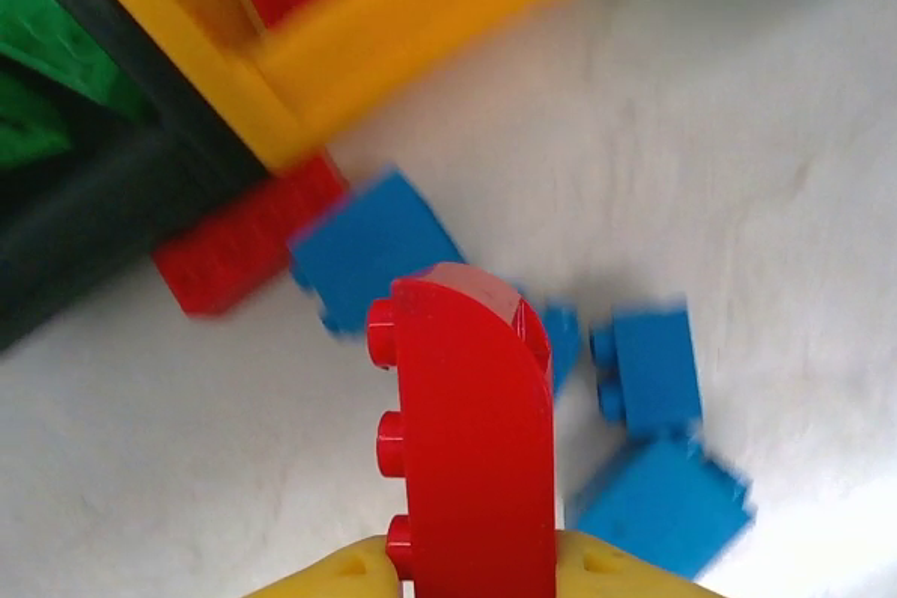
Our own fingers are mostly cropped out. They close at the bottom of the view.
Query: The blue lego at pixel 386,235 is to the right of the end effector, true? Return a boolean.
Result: False
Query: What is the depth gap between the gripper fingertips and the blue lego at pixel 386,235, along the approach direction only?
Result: 9 cm
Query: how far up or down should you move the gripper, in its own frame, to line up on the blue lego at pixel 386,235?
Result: 3 cm up
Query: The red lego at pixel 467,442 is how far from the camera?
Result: 7 cm
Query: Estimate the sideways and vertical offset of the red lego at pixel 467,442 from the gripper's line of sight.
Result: 0 cm to the left, 3 cm up
